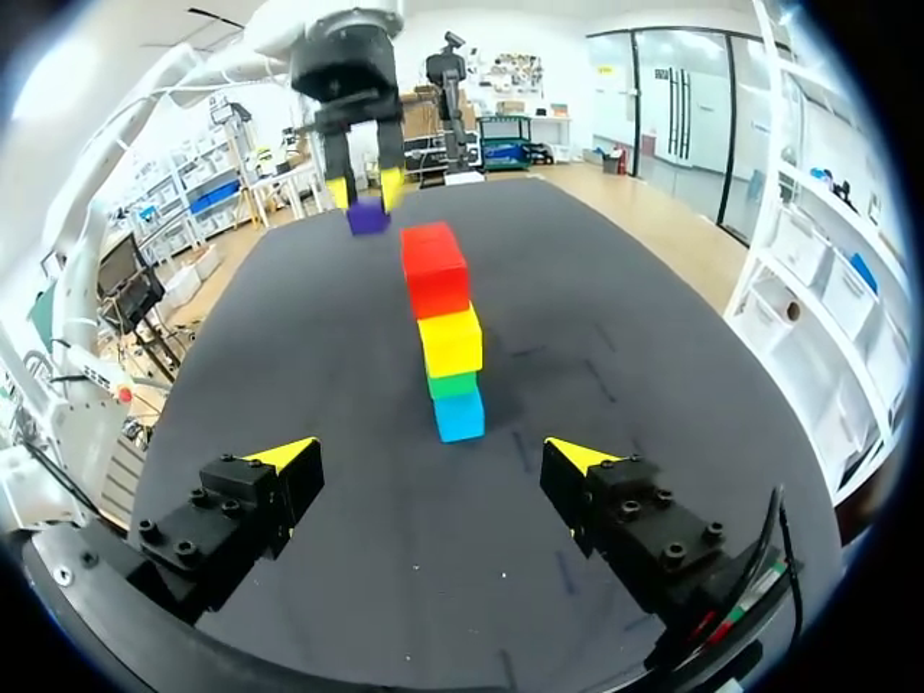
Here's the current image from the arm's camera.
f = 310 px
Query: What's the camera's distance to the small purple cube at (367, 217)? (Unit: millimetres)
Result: ~248 mm
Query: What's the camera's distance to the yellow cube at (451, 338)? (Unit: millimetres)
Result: ~154 mm
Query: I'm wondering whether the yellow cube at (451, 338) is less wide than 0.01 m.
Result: no
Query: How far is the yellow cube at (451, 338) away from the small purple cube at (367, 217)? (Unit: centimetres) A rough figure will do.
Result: ~16 cm
